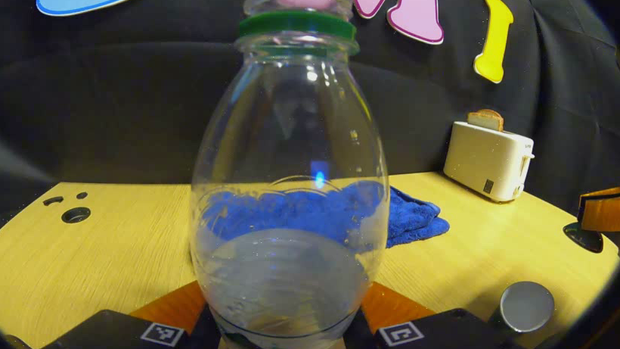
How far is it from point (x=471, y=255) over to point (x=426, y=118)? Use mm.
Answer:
329
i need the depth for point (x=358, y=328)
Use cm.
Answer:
7.6
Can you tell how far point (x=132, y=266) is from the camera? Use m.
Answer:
0.190
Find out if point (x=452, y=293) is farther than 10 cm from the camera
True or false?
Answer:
True.
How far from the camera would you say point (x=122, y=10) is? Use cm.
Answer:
17.7
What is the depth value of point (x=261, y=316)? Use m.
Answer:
0.065
